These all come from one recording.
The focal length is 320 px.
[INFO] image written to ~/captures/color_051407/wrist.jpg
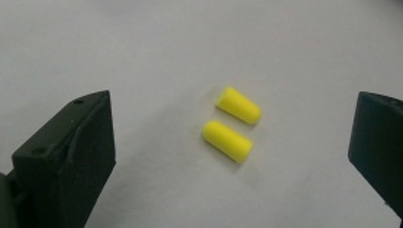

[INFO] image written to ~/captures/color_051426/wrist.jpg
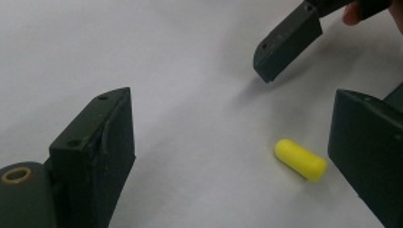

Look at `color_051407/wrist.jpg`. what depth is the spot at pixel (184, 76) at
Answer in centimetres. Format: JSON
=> {"answer_cm": 17.6}
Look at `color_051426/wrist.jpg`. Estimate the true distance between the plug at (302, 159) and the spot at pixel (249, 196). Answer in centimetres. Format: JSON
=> {"answer_cm": 3.2}
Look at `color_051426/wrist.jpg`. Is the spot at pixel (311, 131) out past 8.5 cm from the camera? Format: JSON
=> {"answer": true}
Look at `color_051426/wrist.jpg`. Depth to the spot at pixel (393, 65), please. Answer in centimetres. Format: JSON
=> {"answer_cm": 23.0}
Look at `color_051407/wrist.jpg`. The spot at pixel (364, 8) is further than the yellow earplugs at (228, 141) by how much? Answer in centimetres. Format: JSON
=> {"answer_cm": 14.2}
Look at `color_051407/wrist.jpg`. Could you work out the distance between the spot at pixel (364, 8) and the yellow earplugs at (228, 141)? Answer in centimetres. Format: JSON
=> {"answer_cm": 23.1}
